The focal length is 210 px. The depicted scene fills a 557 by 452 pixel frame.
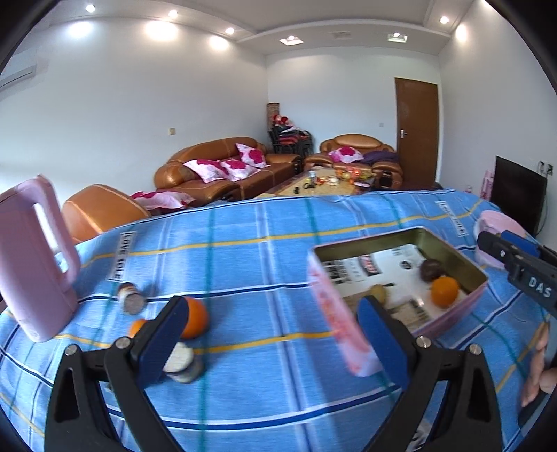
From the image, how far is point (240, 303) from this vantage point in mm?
234

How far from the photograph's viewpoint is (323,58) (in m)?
2.968

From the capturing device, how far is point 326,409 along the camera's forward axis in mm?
118

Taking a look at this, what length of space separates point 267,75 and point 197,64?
6.606ft

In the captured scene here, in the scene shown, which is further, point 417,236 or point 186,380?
point 417,236

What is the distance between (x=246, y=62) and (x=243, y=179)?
2.721 meters

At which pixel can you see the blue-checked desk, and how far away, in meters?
(251,257), 0.288 meters

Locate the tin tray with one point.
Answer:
(463,264)

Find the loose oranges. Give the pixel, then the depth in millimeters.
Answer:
(195, 318), 189 millimeters

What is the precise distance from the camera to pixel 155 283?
25.6cm

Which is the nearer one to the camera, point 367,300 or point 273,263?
point 367,300

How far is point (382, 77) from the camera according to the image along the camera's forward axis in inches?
106.43

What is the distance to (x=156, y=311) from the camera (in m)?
0.224

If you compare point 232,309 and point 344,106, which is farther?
point 344,106

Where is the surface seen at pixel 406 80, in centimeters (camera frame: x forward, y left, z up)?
(251.3, -246.8, 290.0)

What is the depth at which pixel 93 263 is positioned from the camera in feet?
0.887

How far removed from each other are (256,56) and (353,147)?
2713mm

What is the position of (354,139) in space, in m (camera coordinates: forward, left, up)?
(3.254, -1.432, 1.727)

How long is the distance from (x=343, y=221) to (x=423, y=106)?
4.252 meters

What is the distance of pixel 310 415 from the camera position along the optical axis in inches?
4.56
